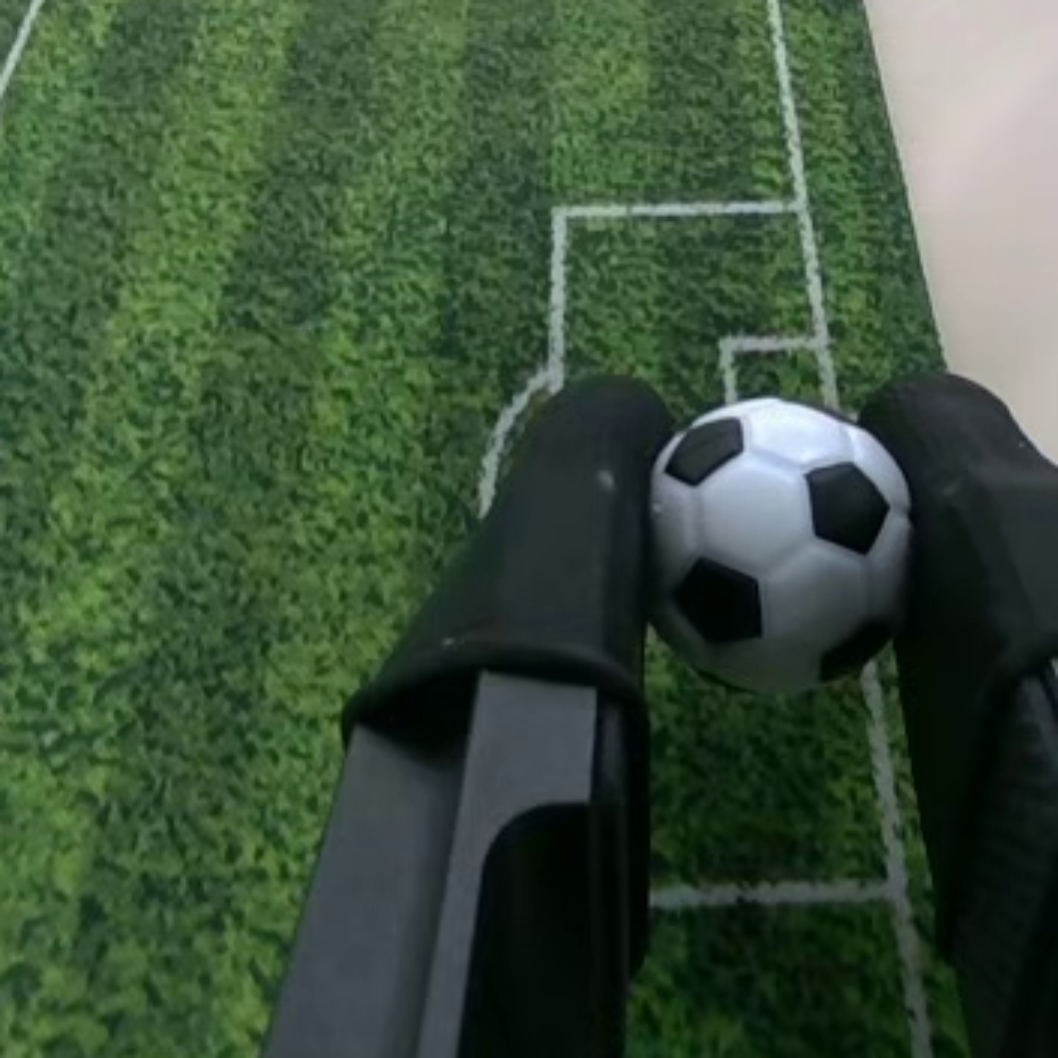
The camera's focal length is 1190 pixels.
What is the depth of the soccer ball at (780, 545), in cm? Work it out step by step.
True size ≈ 2.1 cm
Opposite edges: (780, 400), (780, 690)
Apparent size = 690 − 400 = 290 px
Depth = focal length × true size / apparent size = 1190 × 2.1 / 290 = 8.6 cm
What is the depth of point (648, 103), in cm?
16.3
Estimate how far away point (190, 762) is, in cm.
11.3
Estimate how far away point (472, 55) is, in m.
0.171
